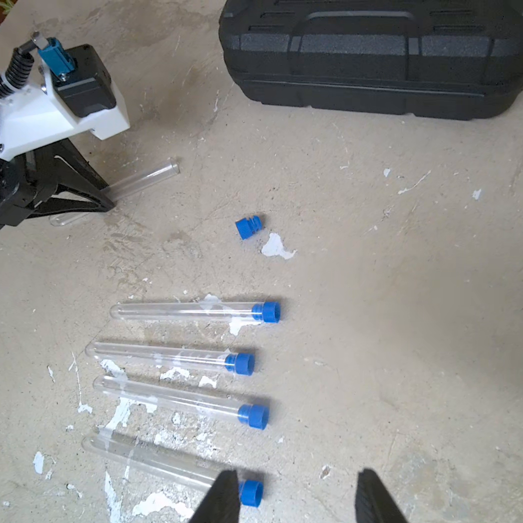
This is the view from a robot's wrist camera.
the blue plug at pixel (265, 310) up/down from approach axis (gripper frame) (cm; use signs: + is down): +3.8
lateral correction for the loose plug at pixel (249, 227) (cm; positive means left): +4.1
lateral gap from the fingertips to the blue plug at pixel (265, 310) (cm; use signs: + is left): +2.4
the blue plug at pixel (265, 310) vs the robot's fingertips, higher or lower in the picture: higher
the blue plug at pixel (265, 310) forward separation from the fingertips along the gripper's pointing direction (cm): 17.0
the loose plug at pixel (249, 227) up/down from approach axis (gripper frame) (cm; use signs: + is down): -1.0
